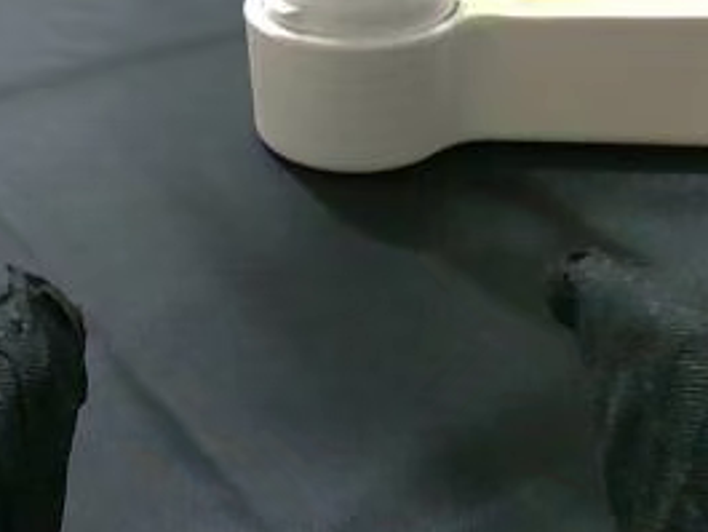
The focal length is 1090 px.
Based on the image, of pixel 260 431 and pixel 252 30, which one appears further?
pixel 252 30

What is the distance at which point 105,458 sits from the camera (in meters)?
0.191

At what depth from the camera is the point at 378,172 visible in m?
0.270

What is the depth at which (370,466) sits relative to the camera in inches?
7.54

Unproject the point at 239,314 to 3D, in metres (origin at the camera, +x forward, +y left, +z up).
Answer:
(0.225, 0.024, -0.010)

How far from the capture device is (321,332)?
0.725ft

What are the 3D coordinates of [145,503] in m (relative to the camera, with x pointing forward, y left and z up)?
(0.183, 0.035, -0.040)

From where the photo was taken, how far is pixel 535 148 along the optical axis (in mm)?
283

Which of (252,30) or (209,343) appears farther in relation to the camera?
(252,30)

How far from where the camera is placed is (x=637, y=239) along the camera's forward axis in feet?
0.817

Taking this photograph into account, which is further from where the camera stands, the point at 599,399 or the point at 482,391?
the point at 482,391

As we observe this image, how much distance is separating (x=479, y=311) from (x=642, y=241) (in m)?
0.046

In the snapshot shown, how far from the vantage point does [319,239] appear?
0.248 metres

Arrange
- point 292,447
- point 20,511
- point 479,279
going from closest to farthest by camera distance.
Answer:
point 20,511
point 292,447
point 479,279

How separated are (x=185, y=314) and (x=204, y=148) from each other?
6.9 centimetres

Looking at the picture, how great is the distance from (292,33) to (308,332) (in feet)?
0.247

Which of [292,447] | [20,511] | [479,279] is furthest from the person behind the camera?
[479,279]

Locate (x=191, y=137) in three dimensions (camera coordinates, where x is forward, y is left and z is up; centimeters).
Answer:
(28.6, 4.4, 3.4)

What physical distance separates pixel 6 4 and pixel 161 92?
0.305 feet

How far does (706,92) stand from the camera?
0.269 metres

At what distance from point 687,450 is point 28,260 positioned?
0.607 feet

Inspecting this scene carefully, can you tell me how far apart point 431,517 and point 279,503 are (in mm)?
25

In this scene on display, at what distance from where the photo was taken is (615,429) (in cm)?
9.6
